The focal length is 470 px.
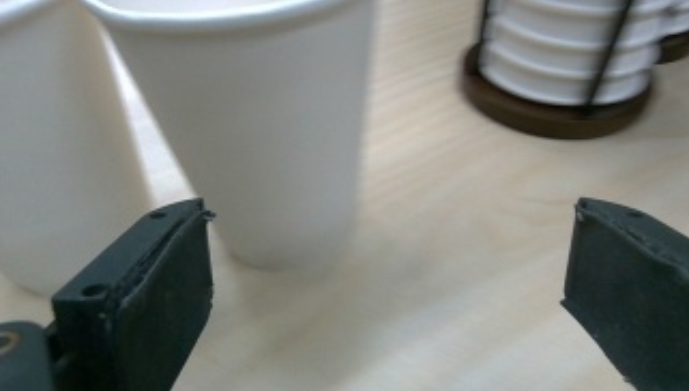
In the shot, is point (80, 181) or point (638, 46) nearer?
point (80, 181)

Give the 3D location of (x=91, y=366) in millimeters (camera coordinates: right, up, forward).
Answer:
(-35, -24, 66)

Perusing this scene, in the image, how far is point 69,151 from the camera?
14.4cm

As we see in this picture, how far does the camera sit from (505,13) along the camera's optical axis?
0.228m

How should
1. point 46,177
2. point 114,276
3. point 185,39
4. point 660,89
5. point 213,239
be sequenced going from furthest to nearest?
point 660,89, point 213,239, point 46,177, point 185,39, point 114,276

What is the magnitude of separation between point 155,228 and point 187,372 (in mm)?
91

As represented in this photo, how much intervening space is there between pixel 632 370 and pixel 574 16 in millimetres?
175

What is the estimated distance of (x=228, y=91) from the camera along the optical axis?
0.391 ft

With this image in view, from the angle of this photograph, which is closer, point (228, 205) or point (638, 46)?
point (228, 205)

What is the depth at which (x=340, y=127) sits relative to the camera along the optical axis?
0.142 m

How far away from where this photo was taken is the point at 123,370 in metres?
0.066

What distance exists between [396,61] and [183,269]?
25.3cm

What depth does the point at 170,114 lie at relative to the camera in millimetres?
131

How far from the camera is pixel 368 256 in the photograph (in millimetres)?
188

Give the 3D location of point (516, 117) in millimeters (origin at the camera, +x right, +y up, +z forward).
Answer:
(89, 40, 238)

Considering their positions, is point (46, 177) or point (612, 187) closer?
point (46, 177)

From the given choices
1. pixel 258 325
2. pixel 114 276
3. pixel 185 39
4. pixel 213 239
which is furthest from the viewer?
pixel 213 239

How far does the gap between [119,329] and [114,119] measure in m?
0.117

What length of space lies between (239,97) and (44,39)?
0.055 m

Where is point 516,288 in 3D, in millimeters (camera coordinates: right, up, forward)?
(64, -35, 173)

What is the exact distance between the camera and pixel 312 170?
14.7 centimetres

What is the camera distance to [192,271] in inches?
3.45

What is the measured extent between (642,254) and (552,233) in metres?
0.121
